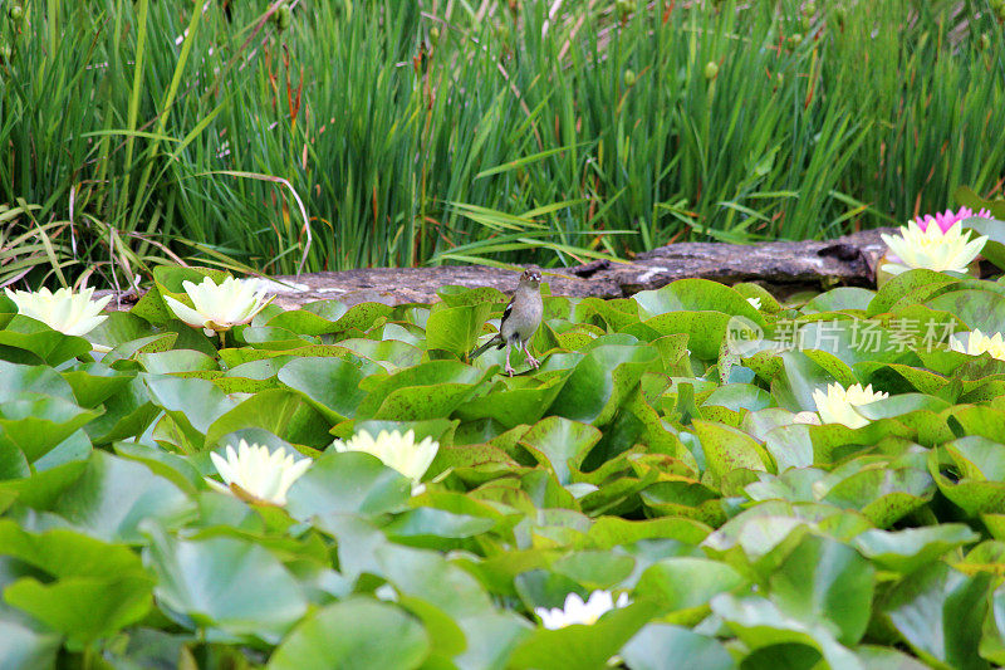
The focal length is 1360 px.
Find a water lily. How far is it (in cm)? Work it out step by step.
Pixel: (220, 303)
Edge pixels: (171, 309), (271, 298)
Span in pixels = sqrt((271 - 171)^2 + (309 - 298)^2) = 101 px
Physical span ≈ 11.4 cm
Depth = focal length * physical span / span in pixels = 1360 * 11.4 / 101 = 153.5 cm
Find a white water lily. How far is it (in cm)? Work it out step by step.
Pixel: (932, 249)
Edge pixels: (891, 250), (983, 247)
Span in pixels = sqrt((983 - 891)^2 + (250 - 247)^2) = 92 px
Physical span ≈ 12.3 cm
Depth = focal length * physical span / span in pixels = 1360 * 12.3 / 92 = 181.8 cm
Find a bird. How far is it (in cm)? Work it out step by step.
Pixel: (519, 319)
Edge pixels: (504, 370), (539, 268)
Span in pixels = sqrt((539 - 504)^2 + (370 - 268)^2) = 108 px
Physical span ≈ 12.1 cm
Depth = focal length * physical span / span in pixels = 1360 * 12.1 / 108 = 152.4 cm
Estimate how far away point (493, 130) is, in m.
2.458
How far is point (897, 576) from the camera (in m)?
1.107
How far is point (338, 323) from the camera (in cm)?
165.1
